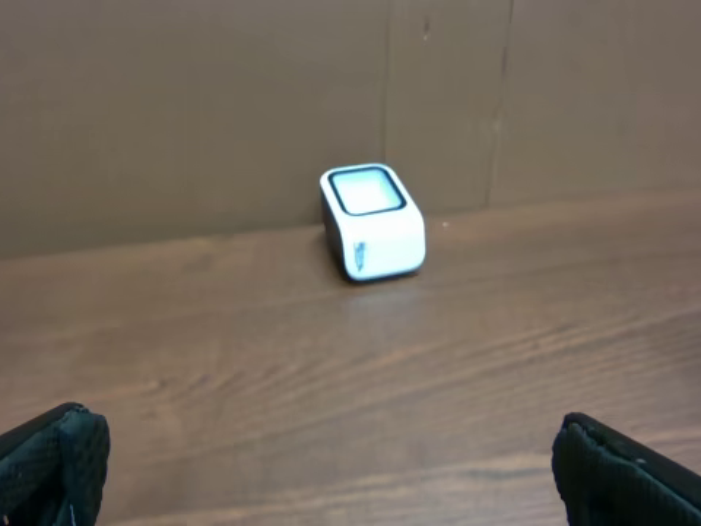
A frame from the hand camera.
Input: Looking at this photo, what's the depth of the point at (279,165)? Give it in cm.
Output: 58.7 cm.
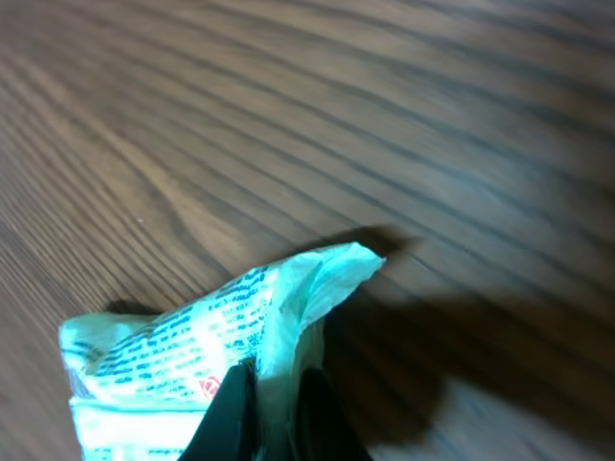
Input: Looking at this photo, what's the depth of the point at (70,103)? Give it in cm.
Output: 14.9 cm.
